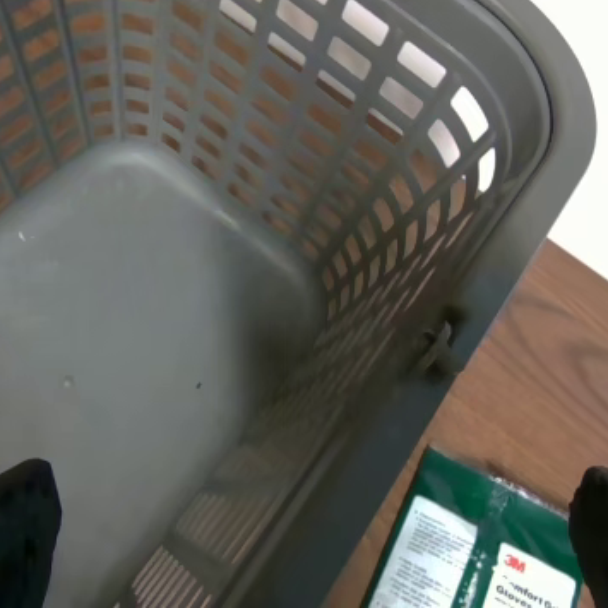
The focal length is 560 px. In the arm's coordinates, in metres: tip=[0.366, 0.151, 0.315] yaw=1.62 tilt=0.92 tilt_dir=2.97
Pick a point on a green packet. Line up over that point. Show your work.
Green packet: at (478, 554)
Going straight down, the gripper lands at: (185, 537)
Gap right in the image: about 0.208 m
Gap up in the image: about -0.009 m
Image right, in the arm's axes = (cos(yaw), sin(yaw)) = (cos(1.62), sin(1.62)) = (-0.049, 0.999)
Image up, in the arm's axes = (-sin(yaw), cos(yaw)) = (-0.999, -0.049)
Move = gap right * image right + gap up * image up = 0.208 * (-0.049, 0.999) + (-0.009) * (-0.999, -0.049) = (-0.001, 0.208) m
Goal = tip + move = (0.366, 0.151) + (-0.001, 0.208) = (0.365, 0.359) m
Distance to move = sqrt((-0.001)^2 + 0.208^2) = 0.208 m
Lined up before the move (within 0.02 m)? 0.208 >= 0.02, so no
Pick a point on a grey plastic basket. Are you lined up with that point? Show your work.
Grey plastic basket: at (288, 160)
Going straight down, the gripper lands at: (185, 537)
Gap right in the image: about 0.038 m
Gap up in the image: about 0.235 m
Image right, in the arm's axes = (cos(yaw), sin(yaw)) = (cos(1.62), sin(1.62)) = (-0.049, 0.999)
Image up, in the arm's axes = (-sin(yaw), cos(yaw)) = (-0.999, -0.049)
Move = gap right * image right + gap up * image up = 0.038 * (-0.049, 0.999) + 0.235 * (-0.999, -0.049) = (-0.237, 0.026) m
Goal = tip + move = (0.366, 0.151) + (-0.237, 0.026) = (0.129, 0.177) m
Distance to move = sqrt((-0.237)^2 + 0.026^2) = 0.238 m
Lined up (within 0.02 m)? 0.238 >= 0.02, so no
